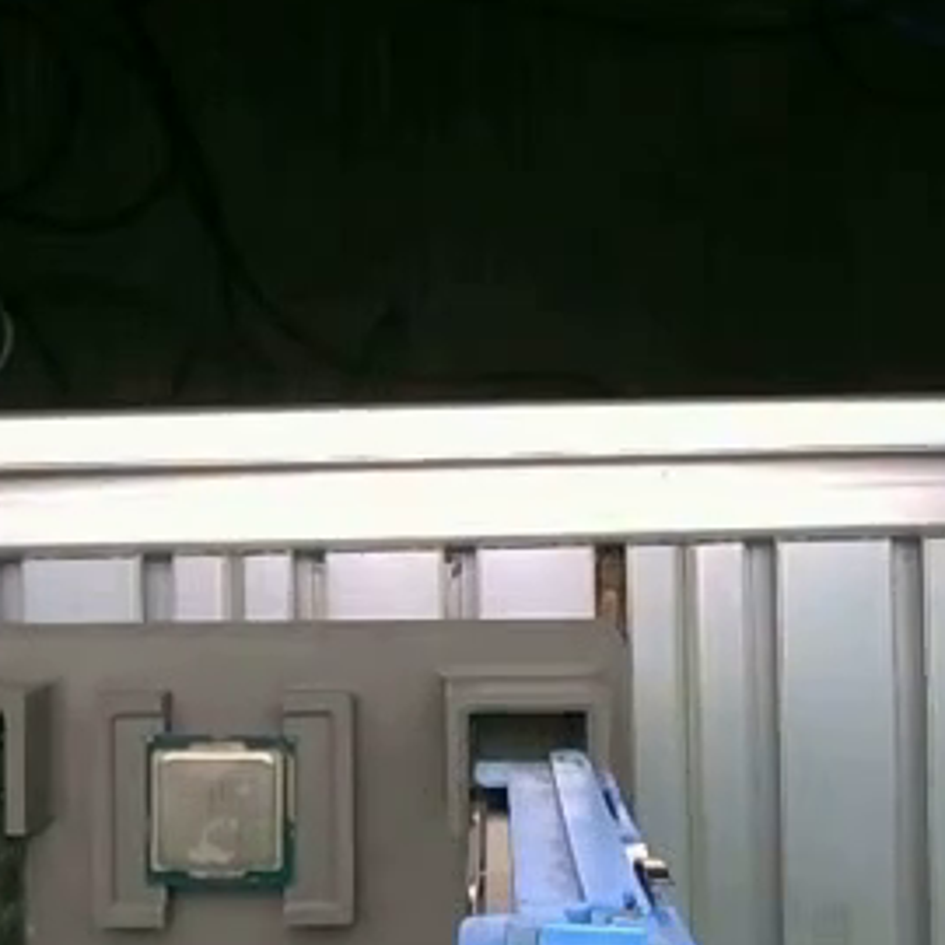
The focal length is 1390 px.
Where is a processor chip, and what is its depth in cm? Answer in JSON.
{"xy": [215, 789], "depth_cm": 34.4}
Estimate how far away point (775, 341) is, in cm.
119.9
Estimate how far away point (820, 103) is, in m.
1.198
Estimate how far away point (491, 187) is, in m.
1.192
